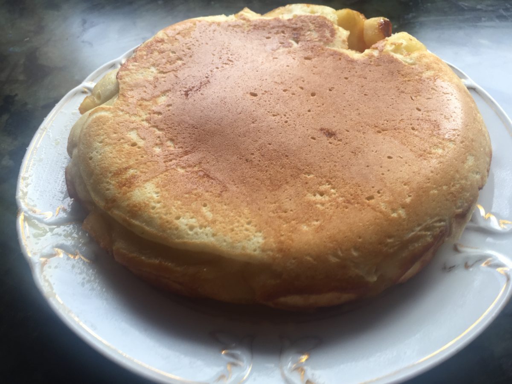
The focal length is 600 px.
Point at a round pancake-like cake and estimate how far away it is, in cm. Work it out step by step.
Location: (278, 158)
Edges: (69, 167), (490, 152)
Size in the image = sqrt((490 - 69)^2 + (167 - 152)^2) = 421 px
True size ≈ 20.5 cm
Distance from the camera = focal length * true size / size in the image = 600 * 20.5 / 421 = 29.2 cm
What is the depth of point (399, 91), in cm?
31.2
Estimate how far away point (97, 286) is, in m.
0.289
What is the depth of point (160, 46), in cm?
33.8
